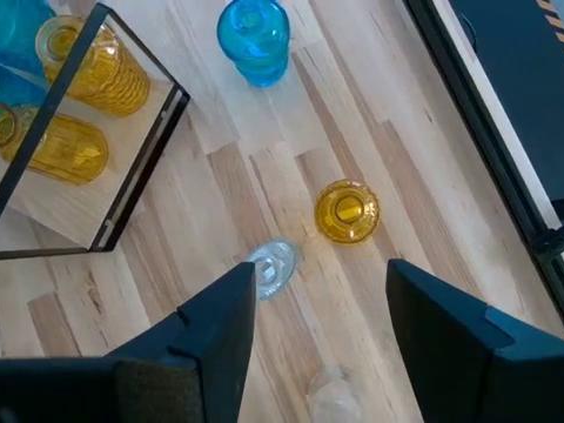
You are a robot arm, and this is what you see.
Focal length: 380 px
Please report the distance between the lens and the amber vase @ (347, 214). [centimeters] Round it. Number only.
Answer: 33
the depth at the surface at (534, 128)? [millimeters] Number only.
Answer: 1206
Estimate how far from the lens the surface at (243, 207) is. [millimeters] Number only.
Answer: 430
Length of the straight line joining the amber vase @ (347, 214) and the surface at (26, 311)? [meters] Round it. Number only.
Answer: 0.39
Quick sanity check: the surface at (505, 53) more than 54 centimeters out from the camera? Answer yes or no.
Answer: yes
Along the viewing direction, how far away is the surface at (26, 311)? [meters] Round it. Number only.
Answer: 0.45
